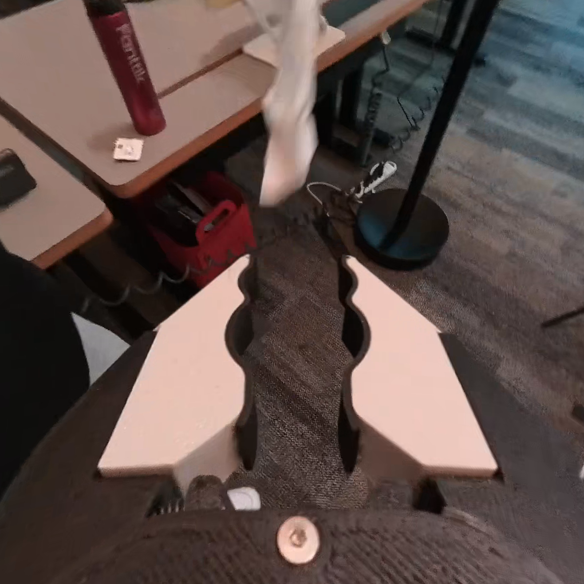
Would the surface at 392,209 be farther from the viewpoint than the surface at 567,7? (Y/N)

N.

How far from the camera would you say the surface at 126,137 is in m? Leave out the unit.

0.70

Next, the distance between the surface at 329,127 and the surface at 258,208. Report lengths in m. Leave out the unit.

0.54

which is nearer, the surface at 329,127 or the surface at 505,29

surface at 329,127

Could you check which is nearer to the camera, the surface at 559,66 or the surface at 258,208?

surface at 258,208

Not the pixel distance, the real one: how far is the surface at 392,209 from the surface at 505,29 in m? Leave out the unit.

1.97

